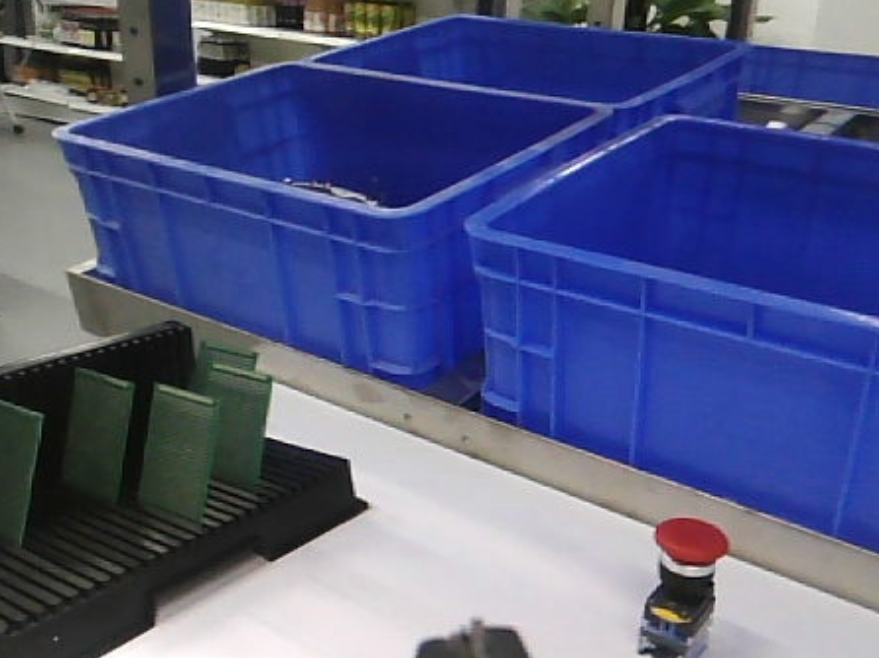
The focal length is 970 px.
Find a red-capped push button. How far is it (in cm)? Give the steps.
Pixel: (688, 540)
Edges: (657, 541), (728, 541)
Apparent size = 728 − 657 = 71 px
True size ≈ 3.7 cm
Depth = focal length × true size ÷ apparent size = 970 × 3.7 ÷ 71 = 50.5 cm
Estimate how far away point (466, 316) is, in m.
0.796
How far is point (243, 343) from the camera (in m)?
0.864
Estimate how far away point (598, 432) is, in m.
0.680
